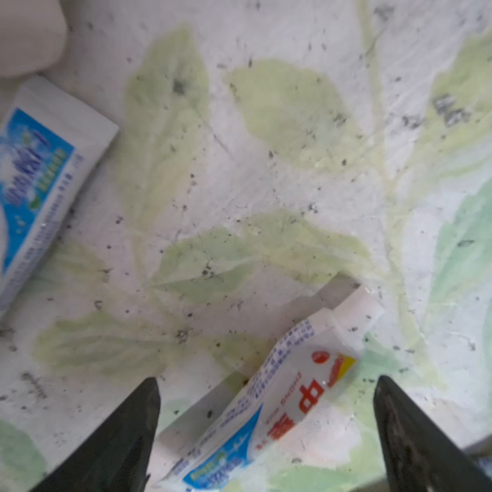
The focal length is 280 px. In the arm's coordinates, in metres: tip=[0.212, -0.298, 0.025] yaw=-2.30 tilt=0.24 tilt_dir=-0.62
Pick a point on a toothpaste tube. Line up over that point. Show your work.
Toothpaste tube: pixel (294, 383)
Where the gripper would land: (270, 390)
Gap right in the image ≈ 0.008 m
Gap up in the image ≈ 0.003 m
Image right, in the arm's axes = (cos(yaw), sin(yaw)) = (cos(-2.30), sin(-2.30)) = (-0.666, -0.746)
Image up, in the arm's axes = (-sin(yaw), cos(yaw)) = (0.746, -0.666)
Move = gap right · image right + gap up · image up = 0.008 · (-0.666, -0.746) + 0.003 · (0.746, -0.666) = (-0.003, -0.008) m
New position = tip + move = (0.212, -0.298) + (-0.003, -0.008) = (0.209, -0.306) m
Distance to move = √((-0.003)² + (-0.008)²) = 0.009 m
Lined up to begin with (within 0.02 m)? 0.009 < 0.02, so yes
